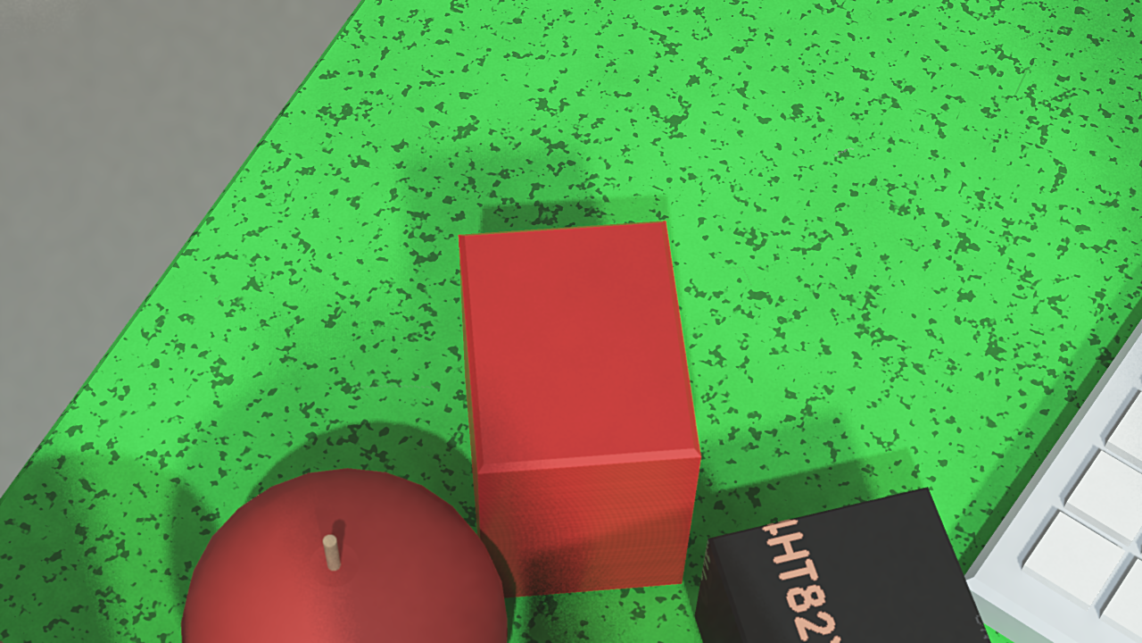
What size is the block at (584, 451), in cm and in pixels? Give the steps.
Physical size ≈ 8.1 cm
Endpoints: (567, 226), (596, 590)
Size in pixels = √((596 - 567)² + (590 - 226)²) = 365 px
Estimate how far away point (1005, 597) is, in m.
0.435
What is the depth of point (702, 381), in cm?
47.9
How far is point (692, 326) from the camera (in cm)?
48.7
